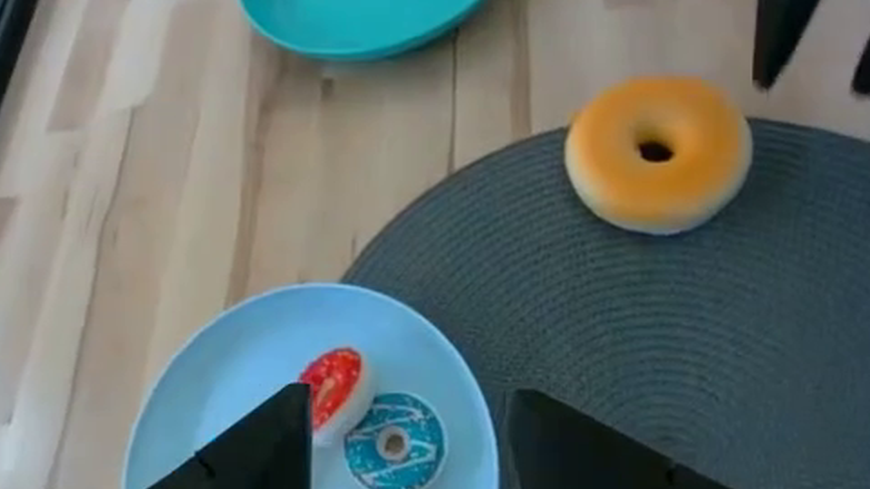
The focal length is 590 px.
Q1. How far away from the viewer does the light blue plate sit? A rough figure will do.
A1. 31 cm.

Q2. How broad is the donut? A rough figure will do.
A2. 8 cm.

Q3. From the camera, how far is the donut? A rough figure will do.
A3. 28 cm.

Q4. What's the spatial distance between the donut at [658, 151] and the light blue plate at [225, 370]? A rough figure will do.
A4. 25 cm.

